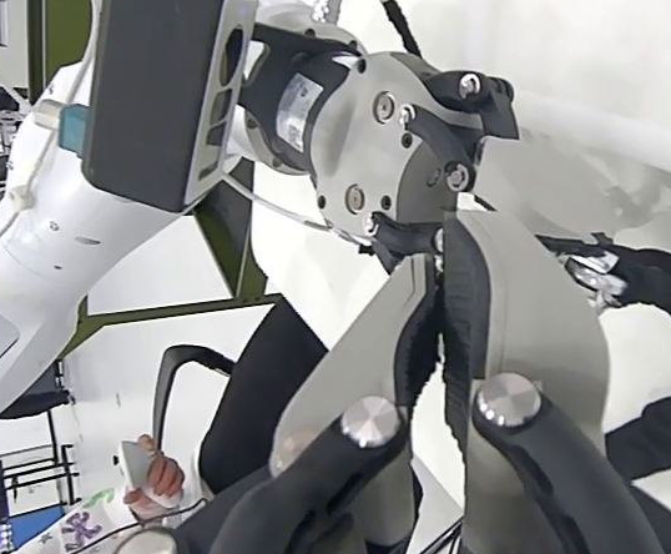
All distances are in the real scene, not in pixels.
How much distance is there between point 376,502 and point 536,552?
2.3cm

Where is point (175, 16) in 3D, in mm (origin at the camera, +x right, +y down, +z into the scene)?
(-41, -66, 159)

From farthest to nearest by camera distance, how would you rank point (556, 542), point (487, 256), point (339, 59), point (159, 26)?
point (339, 59)
point (159, 26)
point (487, 256)
point (556, 542)

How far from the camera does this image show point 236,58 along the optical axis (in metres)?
0.182

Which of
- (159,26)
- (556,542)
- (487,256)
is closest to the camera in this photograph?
(556,542)

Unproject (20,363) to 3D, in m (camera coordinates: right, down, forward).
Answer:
(-0.215, 0.059, 0.457)

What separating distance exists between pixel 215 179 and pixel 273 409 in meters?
0.734

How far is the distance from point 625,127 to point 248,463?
826mm

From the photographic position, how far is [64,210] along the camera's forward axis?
36.8 cm

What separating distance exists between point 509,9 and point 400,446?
0.266 meters

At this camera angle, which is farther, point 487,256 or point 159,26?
point 159,26

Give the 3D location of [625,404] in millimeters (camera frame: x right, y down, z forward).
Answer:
(149, 69, 294)

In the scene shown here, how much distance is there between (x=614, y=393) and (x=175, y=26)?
0.874 ft

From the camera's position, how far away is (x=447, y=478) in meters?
0.458

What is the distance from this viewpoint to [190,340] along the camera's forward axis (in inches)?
128.75

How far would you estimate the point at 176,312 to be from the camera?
1.161 metres

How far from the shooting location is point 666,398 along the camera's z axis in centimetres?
25.5

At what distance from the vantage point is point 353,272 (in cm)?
54.4

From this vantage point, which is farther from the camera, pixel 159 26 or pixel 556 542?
pixel 159 26

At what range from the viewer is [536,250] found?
10.6 centimetres

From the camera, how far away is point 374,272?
0.510m

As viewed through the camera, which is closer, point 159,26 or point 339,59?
point 159,26

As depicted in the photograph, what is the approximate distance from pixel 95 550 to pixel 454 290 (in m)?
1.031
